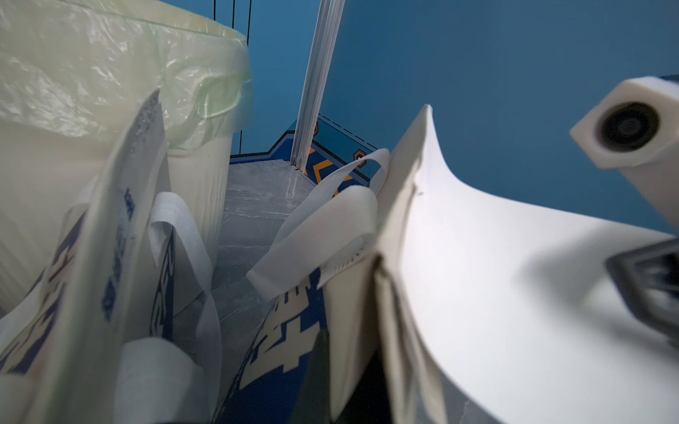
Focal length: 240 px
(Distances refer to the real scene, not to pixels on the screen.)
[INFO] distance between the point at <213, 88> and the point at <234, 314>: 269 mm.
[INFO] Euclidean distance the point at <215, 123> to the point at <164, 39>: 61 mm.
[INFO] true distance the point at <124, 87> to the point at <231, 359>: 278 mm.
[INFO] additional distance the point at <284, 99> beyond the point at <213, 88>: 486 mm.
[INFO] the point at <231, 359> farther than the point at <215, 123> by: 90 mm.
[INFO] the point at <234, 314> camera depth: 326 mm.
